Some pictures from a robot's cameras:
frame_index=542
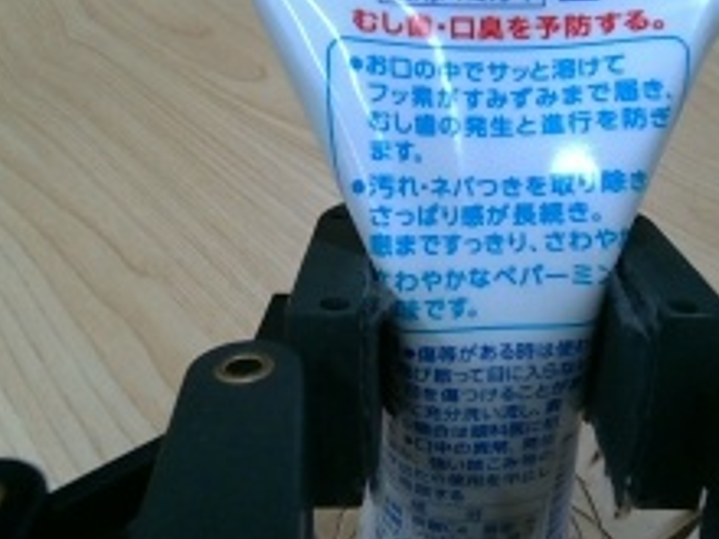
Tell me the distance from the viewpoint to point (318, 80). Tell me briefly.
The camera is 8.5 cm from point (318, 80).

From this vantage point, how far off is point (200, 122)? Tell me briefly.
Looks like 29.9 cm.

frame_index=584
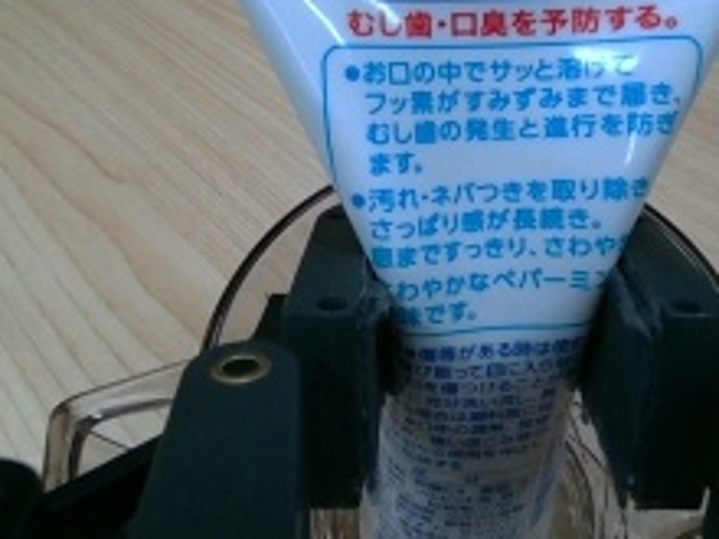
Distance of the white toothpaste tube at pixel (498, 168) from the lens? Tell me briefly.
The camera is 7.8 cm from the white toothpaste tube at pixel (498, 168).

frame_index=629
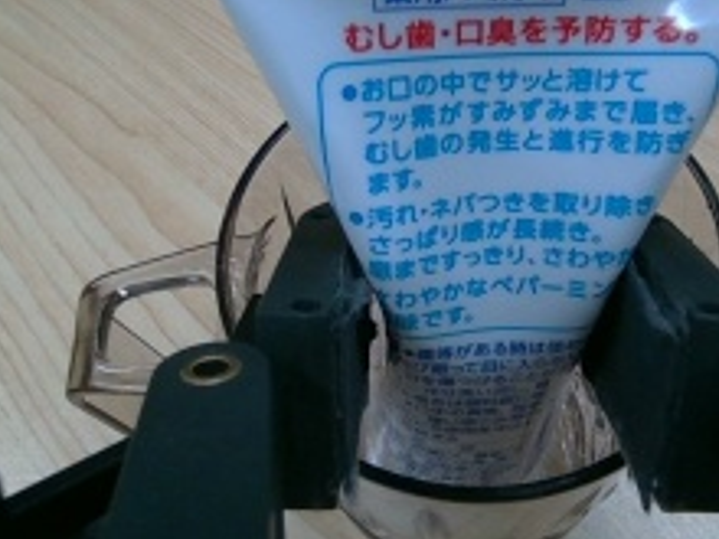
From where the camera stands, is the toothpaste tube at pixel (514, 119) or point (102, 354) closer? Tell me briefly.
The closer one is the toothpaste tube at pixel (514, 119).

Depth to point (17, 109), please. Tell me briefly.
27.2 cm, roughly.

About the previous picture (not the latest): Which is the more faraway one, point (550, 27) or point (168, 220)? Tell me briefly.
Point (168, 220) is further.

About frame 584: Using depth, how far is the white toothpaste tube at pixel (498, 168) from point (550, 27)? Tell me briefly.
1.6 cm

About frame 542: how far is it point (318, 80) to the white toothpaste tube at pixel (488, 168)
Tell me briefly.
~2.3 cm

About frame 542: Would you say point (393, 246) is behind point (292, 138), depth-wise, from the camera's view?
No

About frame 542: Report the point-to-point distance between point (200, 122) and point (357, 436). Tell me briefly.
roughly 24.3 cm

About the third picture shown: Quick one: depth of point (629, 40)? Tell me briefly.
Point (629, 40) sits about 6.5 cm away.

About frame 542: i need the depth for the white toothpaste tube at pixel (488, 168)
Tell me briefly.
8.2 cm or so.

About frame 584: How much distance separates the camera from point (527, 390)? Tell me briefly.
Estimated at 8.7 cm.

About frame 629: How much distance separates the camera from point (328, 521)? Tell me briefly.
Its depth is about 18.5 cm.

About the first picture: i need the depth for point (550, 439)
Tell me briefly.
About 8.8 cm.

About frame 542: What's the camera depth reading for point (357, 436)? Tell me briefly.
I'd say 7.8 cm.

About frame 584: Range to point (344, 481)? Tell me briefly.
Roughly 7.9 cm from the viewpoint.

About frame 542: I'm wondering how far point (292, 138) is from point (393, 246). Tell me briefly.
Estimated: 21.3 cm.

